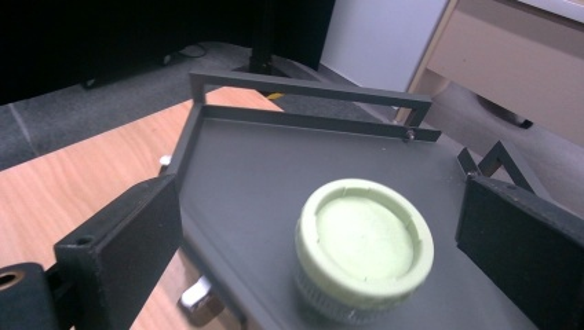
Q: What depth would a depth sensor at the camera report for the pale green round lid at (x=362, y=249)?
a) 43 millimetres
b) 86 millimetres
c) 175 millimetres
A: c
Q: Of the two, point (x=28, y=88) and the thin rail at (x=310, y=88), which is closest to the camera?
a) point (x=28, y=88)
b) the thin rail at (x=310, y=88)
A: b
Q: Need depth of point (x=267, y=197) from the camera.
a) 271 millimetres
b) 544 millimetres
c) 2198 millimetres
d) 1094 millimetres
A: a
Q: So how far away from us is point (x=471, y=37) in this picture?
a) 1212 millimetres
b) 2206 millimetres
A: a
